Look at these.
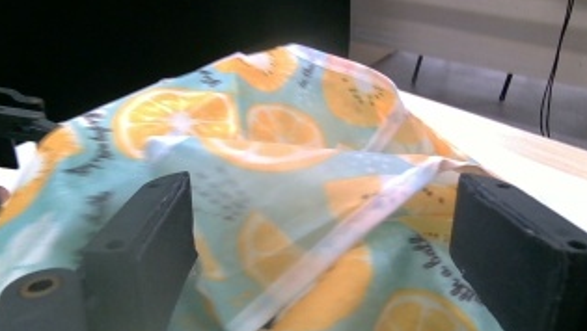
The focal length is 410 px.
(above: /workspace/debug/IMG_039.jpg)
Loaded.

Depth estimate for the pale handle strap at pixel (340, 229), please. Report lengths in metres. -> ~0.122m
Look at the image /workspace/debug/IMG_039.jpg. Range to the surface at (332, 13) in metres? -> ~1.457m
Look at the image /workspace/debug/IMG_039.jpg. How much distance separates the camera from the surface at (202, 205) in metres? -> ~0.131m
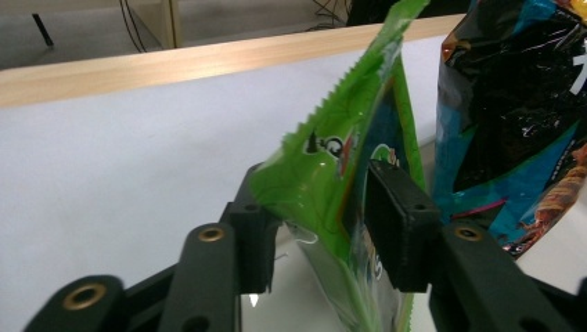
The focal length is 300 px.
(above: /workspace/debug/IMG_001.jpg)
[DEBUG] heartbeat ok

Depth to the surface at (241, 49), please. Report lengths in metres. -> ~0.349m
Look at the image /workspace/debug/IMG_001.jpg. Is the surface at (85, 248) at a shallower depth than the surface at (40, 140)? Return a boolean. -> true
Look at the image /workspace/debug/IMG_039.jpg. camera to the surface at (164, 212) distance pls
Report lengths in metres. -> ~0.080m
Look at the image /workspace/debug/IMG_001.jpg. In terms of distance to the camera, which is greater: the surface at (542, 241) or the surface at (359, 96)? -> the surface at (542, 241)
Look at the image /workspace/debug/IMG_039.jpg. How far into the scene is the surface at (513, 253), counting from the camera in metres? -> ~0.077m
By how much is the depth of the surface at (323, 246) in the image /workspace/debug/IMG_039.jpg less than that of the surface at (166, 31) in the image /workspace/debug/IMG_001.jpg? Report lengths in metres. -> 1.184m
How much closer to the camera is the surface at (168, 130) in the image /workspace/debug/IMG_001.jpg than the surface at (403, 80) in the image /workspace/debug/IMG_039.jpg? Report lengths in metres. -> 1.829m
